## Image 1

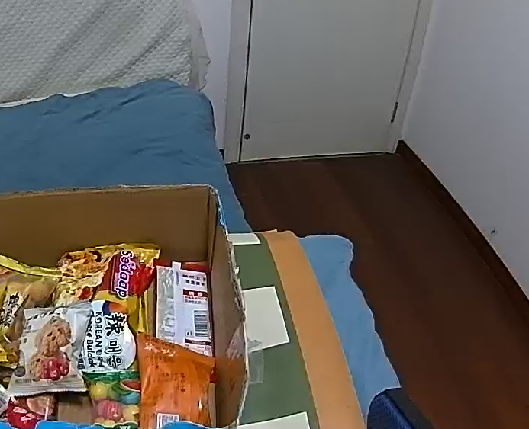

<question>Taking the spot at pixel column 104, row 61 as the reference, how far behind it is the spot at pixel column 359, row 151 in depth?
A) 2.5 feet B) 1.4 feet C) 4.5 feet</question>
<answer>A</answer>
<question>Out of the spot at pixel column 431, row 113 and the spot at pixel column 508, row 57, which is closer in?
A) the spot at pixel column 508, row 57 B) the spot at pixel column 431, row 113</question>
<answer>A</answer>
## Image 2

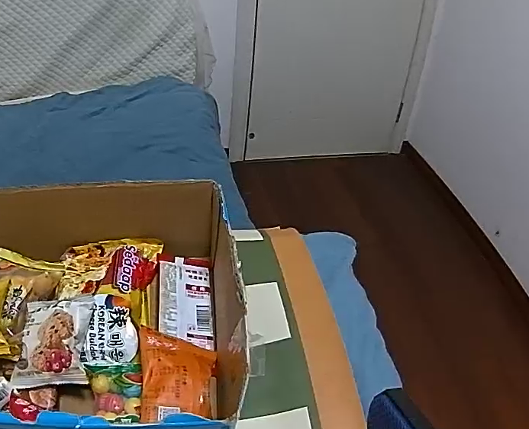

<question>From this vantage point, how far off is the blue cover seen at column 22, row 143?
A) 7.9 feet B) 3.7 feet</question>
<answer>B</answer>
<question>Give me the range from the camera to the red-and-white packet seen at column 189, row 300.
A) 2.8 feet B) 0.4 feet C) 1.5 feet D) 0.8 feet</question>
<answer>C</answer>
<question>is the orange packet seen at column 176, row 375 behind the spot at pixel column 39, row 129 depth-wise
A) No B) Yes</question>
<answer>A</answer>
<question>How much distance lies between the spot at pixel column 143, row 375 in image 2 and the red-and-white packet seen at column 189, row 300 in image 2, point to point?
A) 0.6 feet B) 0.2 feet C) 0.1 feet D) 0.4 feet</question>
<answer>D</answer>
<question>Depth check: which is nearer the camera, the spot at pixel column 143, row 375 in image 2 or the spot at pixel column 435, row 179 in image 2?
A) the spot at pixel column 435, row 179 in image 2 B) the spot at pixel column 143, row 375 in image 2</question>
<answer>B</answer>
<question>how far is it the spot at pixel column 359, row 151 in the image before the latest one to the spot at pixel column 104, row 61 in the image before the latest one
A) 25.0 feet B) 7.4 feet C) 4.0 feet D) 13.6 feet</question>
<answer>C</answer>
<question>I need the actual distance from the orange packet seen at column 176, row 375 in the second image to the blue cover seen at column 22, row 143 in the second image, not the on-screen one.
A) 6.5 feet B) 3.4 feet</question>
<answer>B</answer>
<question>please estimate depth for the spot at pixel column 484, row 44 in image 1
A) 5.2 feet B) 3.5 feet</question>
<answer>A</answer>
